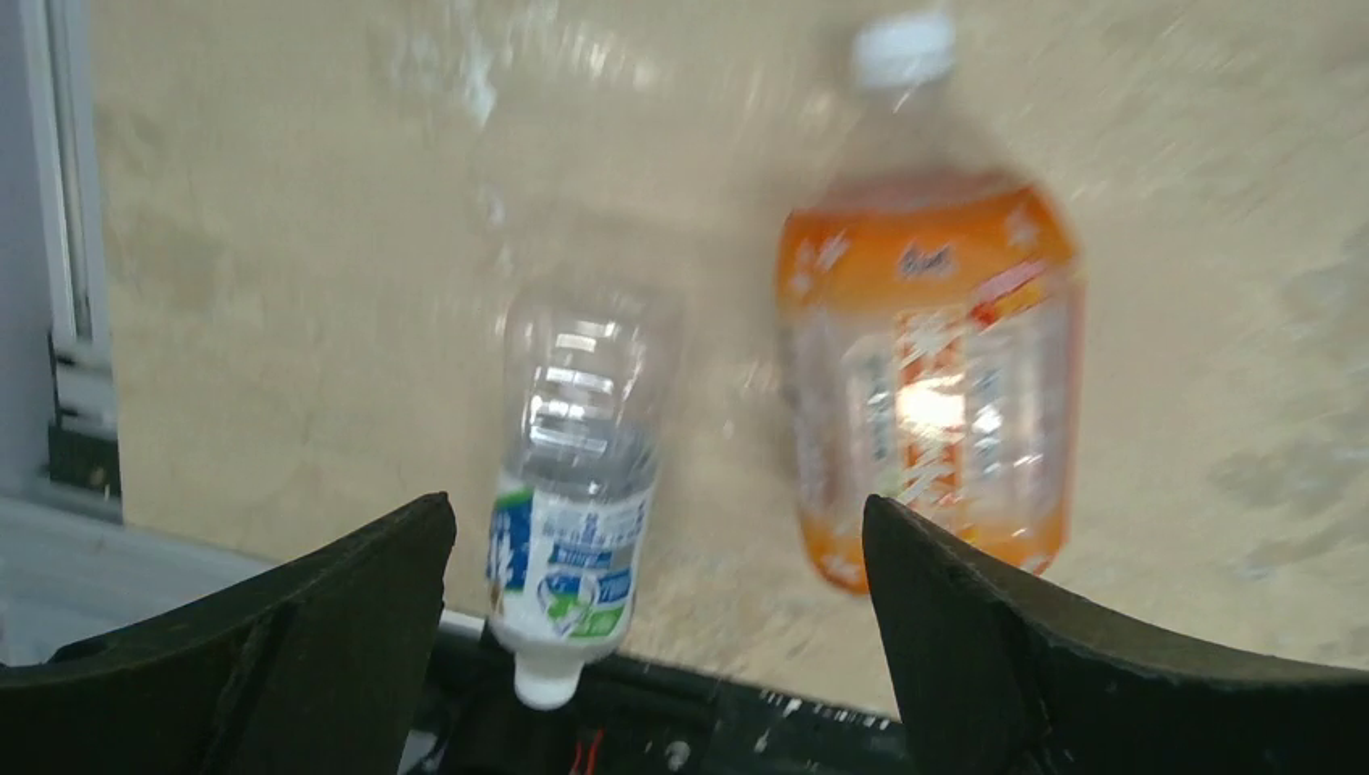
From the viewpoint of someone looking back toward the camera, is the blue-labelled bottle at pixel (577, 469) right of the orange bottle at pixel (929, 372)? yes
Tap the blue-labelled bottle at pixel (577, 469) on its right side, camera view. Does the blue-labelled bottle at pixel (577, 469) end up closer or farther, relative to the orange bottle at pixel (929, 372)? farther
